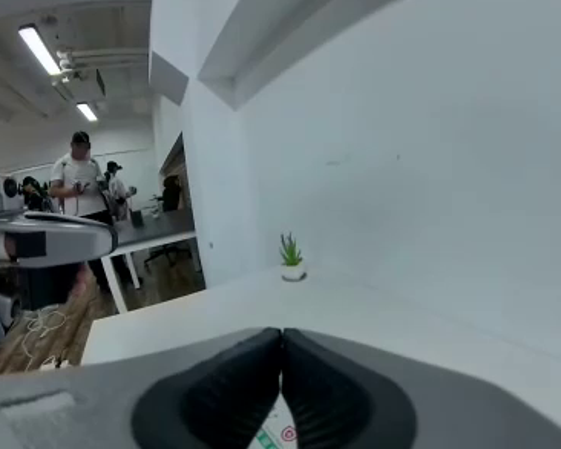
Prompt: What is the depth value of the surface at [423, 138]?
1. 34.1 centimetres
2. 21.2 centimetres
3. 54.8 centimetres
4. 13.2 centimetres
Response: 1

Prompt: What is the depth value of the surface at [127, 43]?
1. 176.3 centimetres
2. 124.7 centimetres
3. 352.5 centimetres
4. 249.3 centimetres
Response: 4

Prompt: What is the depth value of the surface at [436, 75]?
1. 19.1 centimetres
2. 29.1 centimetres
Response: 2

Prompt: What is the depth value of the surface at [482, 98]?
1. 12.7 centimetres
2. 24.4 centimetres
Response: 2

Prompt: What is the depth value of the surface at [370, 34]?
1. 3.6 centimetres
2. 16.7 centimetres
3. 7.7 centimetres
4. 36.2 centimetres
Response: 4

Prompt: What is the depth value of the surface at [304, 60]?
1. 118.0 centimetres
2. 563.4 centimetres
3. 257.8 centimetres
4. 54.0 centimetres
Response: 4

